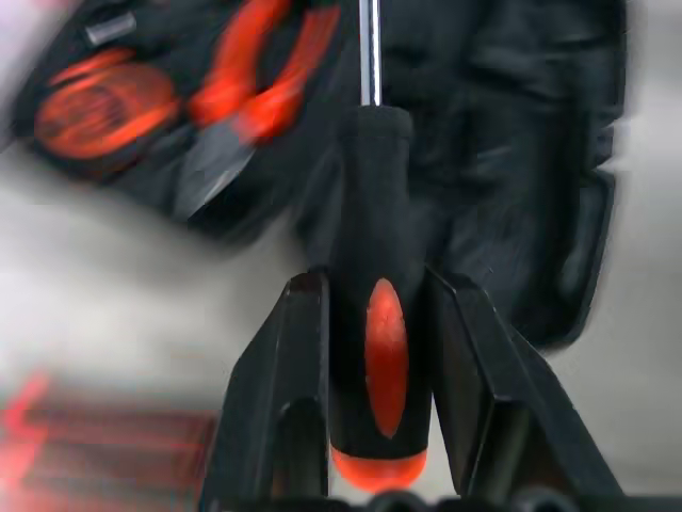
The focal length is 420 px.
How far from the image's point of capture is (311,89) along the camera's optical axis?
0.191 metres

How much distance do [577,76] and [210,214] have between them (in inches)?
7.76

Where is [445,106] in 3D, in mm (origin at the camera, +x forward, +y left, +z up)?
(201, -50, 74)

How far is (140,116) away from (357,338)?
161mm

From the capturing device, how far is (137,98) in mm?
186

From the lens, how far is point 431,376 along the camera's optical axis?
0.262 feet

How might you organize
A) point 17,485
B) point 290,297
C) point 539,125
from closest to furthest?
point 290,297
point 17,485
point 539,125

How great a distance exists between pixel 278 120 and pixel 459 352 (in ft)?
0.484

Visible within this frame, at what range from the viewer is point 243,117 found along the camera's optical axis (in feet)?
0.596

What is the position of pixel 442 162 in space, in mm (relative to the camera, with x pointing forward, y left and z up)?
(194, -47, 45)

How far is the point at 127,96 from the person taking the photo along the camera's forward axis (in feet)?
0.610

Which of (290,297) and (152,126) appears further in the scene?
(152,126)

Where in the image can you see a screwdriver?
[375,310]

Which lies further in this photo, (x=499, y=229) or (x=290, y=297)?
(x=499, y=229)

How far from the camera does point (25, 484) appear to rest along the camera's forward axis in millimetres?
152

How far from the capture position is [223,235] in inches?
7.25

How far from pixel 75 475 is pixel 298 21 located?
0.215 meters

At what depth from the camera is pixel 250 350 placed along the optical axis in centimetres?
6.6
